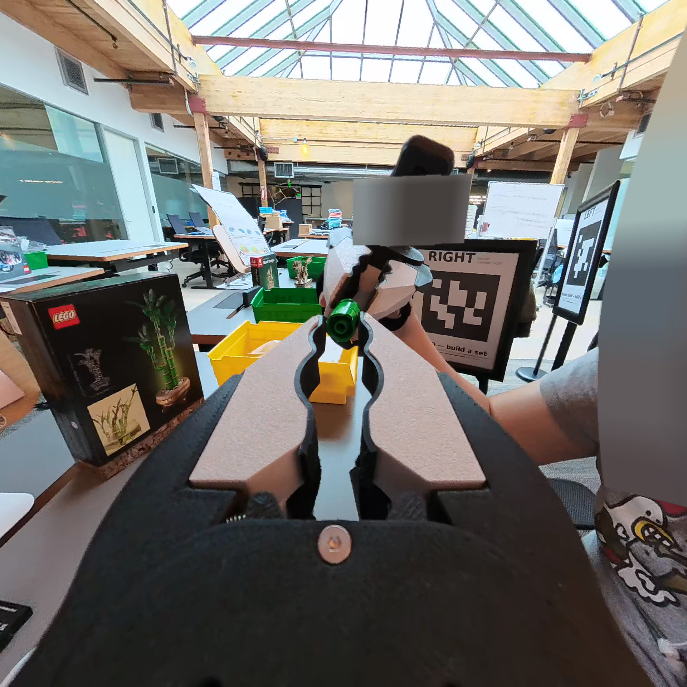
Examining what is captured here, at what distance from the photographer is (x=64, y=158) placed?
14.003 feet

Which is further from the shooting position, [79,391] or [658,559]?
[79,391]

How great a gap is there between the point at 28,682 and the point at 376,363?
90 millimetres

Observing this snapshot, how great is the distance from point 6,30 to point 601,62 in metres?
8.337

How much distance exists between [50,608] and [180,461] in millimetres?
392

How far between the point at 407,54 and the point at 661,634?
22.651 ft

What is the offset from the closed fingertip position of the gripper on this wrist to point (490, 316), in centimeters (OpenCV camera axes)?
(31.5, -4.4, 46.4)

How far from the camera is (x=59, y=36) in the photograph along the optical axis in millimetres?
4021

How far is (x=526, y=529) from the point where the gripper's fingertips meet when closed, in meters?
0.115

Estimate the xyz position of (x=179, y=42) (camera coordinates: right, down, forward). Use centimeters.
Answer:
(-265.7, -488.2, 466.8)

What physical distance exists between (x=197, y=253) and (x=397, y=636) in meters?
5.076

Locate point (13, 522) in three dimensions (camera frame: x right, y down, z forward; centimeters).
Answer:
(-39.7, 21.5, 34.7)

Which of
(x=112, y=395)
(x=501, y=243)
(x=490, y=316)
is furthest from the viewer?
(x=490, y=316)

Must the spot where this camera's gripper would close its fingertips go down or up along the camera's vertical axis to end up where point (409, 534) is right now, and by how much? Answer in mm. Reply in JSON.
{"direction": "down", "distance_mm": 48}

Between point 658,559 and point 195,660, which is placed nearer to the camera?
point 195,660

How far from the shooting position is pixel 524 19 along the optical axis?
4869mm

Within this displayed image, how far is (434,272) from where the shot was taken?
636mm

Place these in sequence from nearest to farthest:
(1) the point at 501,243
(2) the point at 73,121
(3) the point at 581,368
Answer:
(3) the point at 581,368, (1) the point at 501,243, (2) the point at 73,121

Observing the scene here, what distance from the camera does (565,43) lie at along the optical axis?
4962mm

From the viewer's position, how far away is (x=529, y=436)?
0.373 meters

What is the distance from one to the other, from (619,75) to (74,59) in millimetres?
8221

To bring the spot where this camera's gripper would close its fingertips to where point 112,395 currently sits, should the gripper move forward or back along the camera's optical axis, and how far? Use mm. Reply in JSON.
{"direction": "forward", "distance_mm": 246}

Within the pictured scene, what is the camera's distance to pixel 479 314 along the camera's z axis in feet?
2.060

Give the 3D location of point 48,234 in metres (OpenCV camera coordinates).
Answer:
(-2.637, -0.972, 2.579)

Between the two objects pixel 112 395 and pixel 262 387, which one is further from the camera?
pixel 112 395

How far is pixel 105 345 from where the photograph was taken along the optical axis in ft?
1.251

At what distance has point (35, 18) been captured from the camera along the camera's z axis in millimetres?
3724
